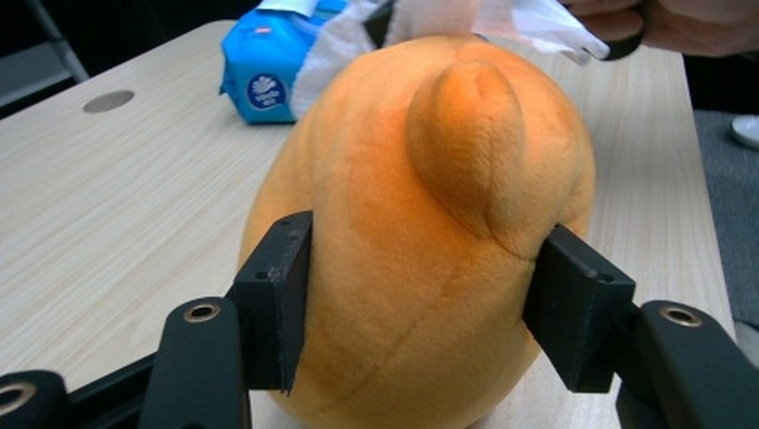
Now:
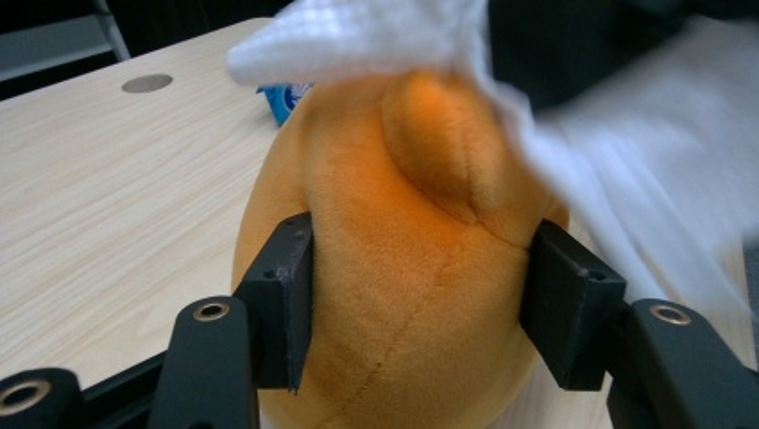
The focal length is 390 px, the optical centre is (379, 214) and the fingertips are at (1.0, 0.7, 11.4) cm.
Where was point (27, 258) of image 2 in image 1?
[11, 286]
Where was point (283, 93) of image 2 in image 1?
[246, 91]
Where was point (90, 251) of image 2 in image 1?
[73, 271]
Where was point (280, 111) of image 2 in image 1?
[246, 110]
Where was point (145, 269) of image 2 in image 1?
[131, 280]
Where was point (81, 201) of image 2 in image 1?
[57, 224]
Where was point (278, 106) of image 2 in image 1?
[243, 105]
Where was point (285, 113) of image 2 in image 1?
[253, 111]
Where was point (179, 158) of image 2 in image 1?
[151, 170]
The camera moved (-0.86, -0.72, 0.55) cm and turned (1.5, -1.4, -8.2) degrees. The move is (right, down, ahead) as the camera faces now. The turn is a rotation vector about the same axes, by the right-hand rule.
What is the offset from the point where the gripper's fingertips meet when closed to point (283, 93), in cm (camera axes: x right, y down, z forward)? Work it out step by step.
In image 1: (246, 91)
Lens distortion: small
Without the rotation = (246, 91) rotated by (-1.5, 1.4, 8.2) degrees = (275, 86)
Disparity in x = 275 - 283 = -8 px, too small to triangulate
Depth by eye ≈ 30.6 cm
Right of the camera = (x - centre x) * depth / focal length = (283 - 379) * 30.6 / 390 = -7.5 cm
Down from the camera = (y - centre y) * depth / focal length = (93 - 214) * 30.6 / 390 = -9.5 cm
From the fingertips = (right, down, depth) - fingertips = (-7.5, -9.5, 30.6) - (1.0, 0.7, 11.4) = (-8.5, -10.2, 19.2) cm
Would closing now pinch that exact spot? no
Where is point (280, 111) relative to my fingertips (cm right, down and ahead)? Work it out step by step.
In image 1: (246, 110)
Lens distortion: small
Without the rotation = (246, 110) rotated by (-1.5, 1.4, 8.2) degrees = (273, 105)
Disparity in x = 273 - 280 = -7 px, too small to triangulate
Depth by eye ≈ 31.8 cm
Right of the camera = (x - centre x) * depth / focal length = (280 - 379) * 31.8 / 390 = -8.1 cm
Down from the camera = (y - centre y) * depth / focal length = (111 - 214) * 31.8 / 390 = -8.4 cm
From the fingertips = (right, down, depth) - fingertips = (-8.1, -8.4, 31.8) - (1.0, 0.7, 11.4) = (-9.1, -9.1, 20.4) cm
Would closing now pinch that exact spot? no
